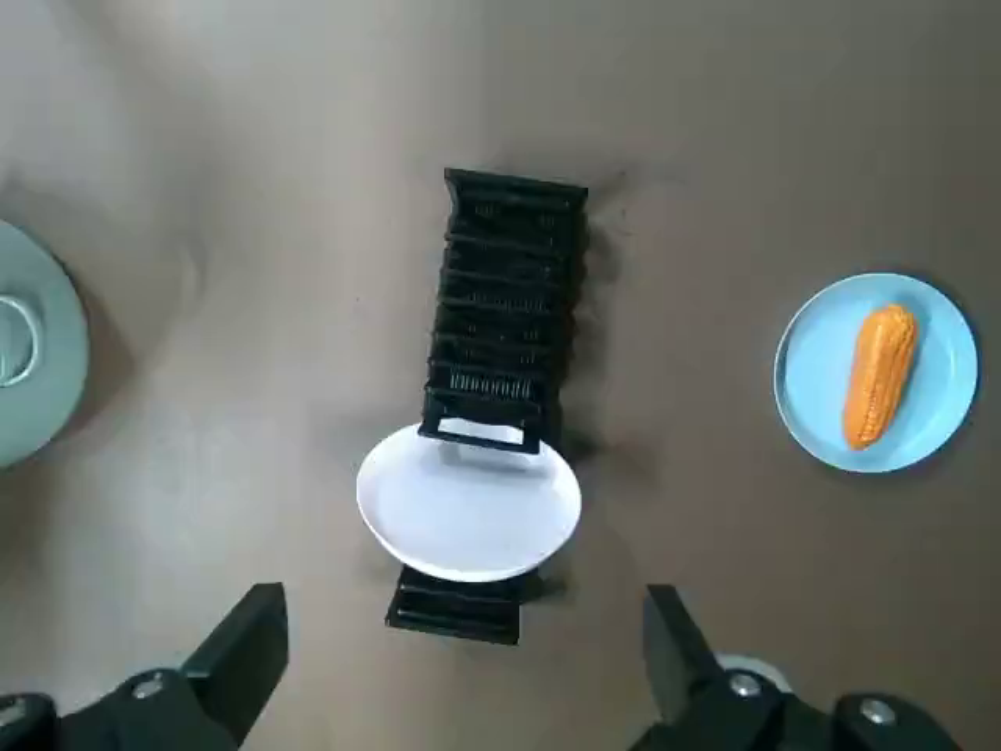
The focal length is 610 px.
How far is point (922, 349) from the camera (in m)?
0.568
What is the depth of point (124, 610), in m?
0.625
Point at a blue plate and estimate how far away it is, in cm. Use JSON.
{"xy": [815, 352], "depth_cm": 57.2}
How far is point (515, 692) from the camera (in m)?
0.618
